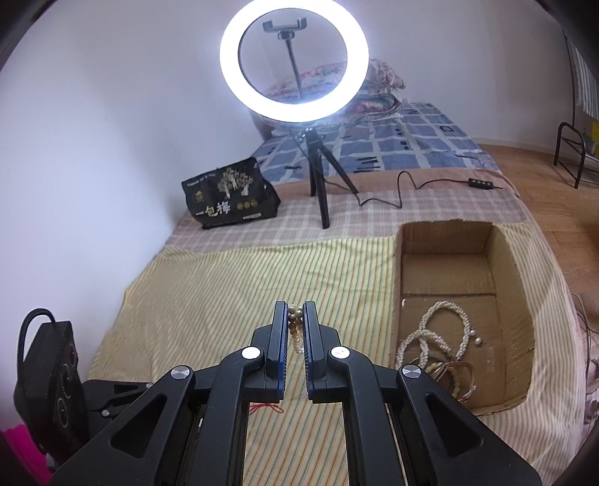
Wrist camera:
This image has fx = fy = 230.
Find the depth of the surface at (133, 169). Roughly is fine. Spell it out.
Answer: fifty-one centimetres
camera to the surface at (253, 174) distance pls
Roughly is fine. Spell it out.
Answer: fifty centimetres
is the surface at (344, 308) more distant from the lens than the surface at (404, 151)
Write 1 for yes and 0 for no.
Answer: 0
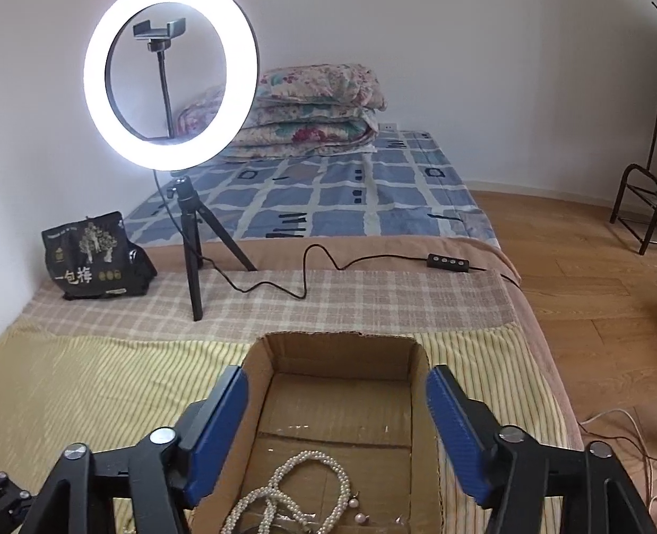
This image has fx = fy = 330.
Find the depth of the surface at (394, 168). Roughly is fine. Spell it out.
Answer: ninety-seven centimetres
camera to the surface at (139, 139) distance pls
Roughly is fine. Spell it out.
Answer: thirty-six centimetres
is the surface at (607, 366) more distant from the lens than the surface at (513, 154)
Write 1 for yes and 0 for no.
Answer: 0
